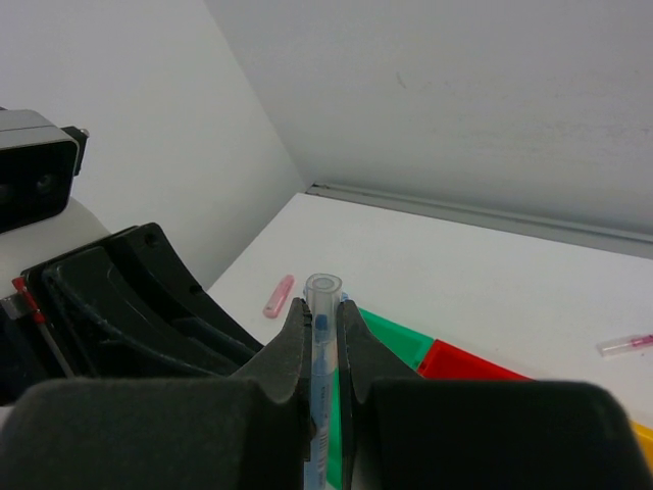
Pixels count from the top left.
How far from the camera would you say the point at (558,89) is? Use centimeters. 47.9 centimeters.
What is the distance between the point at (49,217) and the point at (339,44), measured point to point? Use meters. 0.570 meters.
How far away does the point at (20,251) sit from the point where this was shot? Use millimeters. 162 millimeters.
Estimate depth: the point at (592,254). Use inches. 20.1 inches.
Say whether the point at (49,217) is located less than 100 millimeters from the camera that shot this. No.
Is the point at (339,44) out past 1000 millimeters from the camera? No.
